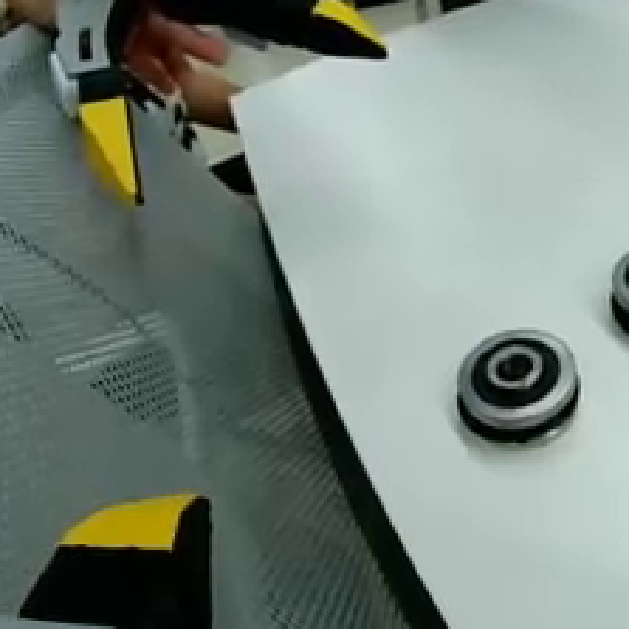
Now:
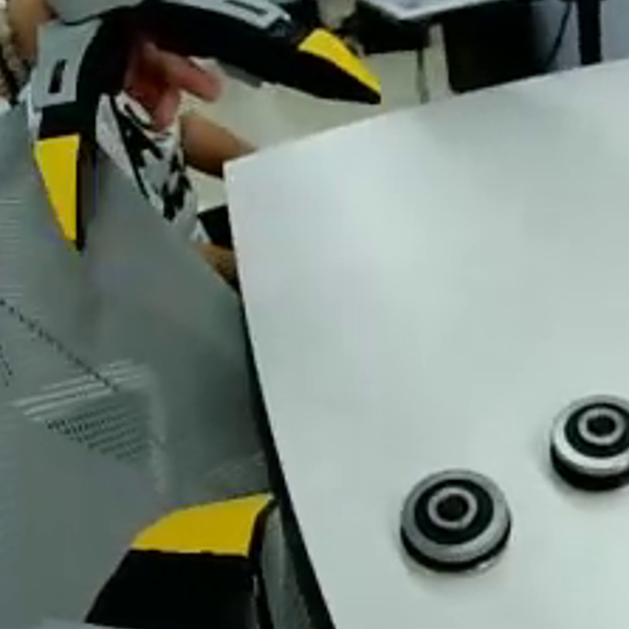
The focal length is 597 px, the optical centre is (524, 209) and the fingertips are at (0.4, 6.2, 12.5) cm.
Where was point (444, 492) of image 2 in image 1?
[503, 352]
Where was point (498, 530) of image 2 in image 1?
[566, 389]
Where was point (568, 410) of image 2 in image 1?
[627, 258]
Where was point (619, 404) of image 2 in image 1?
out of view
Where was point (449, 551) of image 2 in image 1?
[513, 416]
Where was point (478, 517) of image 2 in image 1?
[543, 376]
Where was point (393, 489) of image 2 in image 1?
[445, 357]
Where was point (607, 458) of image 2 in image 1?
out of view
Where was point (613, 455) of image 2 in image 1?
out of view
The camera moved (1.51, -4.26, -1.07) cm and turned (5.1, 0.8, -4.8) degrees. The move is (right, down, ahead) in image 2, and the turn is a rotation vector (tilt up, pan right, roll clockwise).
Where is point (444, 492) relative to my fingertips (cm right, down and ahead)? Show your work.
In image 1: (503, 352)
Lens distortion: too large to triangulate
Estimated depth ≈ 21.7 cm
Right of the camera ≈ -3.2 cm
Down from the camera ≈ 11.2 cm
From the fingertips = (right, down, depth) − fingertips = (-3.2, 11.2, 21.7) − (0.4, 6.2, 12.5) = (-3.6, 5.0, 9.2) cm
Would closing now pinch that exact spot? no
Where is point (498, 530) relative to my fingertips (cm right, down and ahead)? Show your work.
In image 1: (566, 389)
Lens distortion: too large to triangulate
Estimated depth ≈ 20.3 cm
Right of the camera ≈ -1.0 cm
Down from the camera ≈ 12.2 cm
From the fingertips = (right, down, depth) − fingertips = (-1.0, 12.2, 20.3) − (0.4, 6.2, 12.5) = (-1.4, 6.0, 7.8) cm
Would closing now pinch that exact spot? no
